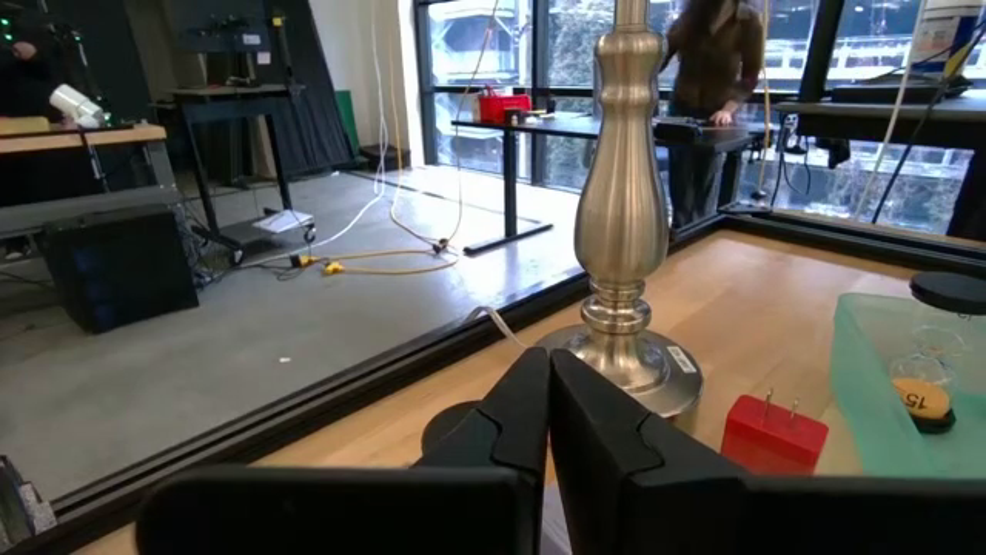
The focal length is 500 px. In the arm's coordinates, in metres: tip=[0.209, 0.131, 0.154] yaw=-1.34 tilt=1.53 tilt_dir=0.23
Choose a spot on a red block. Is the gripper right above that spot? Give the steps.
Red block: pixel (777, 435)
Spot straight below the gripper: below the image
Gap right in the image ≈ 0.138 m
Gap up in the image ≈ 0.118 m
Image right, in the arm's axes = (cos(yaw), sin(yaw)) = (cos(-1.34), sin(-1.34)) = (0.229, -0.973)
Image up, in the arm's axes = (-sin(yaw), cos(yaw)) = (0.973, 0.229)
Move = gap right × image right + gap up × image up = 0.138 × (0.229, -0.973) + 0.118 × (0.973, 0.229) = (0.146, -0.107) m
New position = tip + move = (0.209, 0.131) + (0.146, -0.107) = (0.355, 0.024) m
Length of the move = √(0.146² + (-0.107)²) = 0.181 m
Lined up (within 0.02 m)? 0.181 ≥ 0.02, so no
